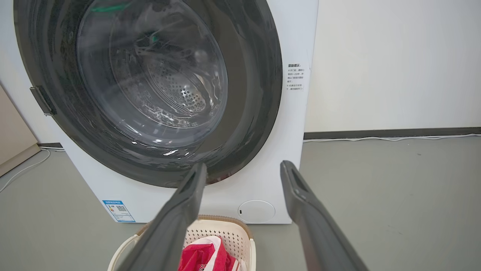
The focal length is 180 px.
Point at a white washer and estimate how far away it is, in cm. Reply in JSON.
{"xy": [244, 198], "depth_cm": 52.6}
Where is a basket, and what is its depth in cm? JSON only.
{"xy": [227, 228], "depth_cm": 47.8}
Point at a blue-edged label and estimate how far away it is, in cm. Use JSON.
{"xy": [115, 206], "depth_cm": 59.1}
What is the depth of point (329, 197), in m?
0.66
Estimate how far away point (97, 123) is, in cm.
44.2
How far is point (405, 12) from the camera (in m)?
0.66
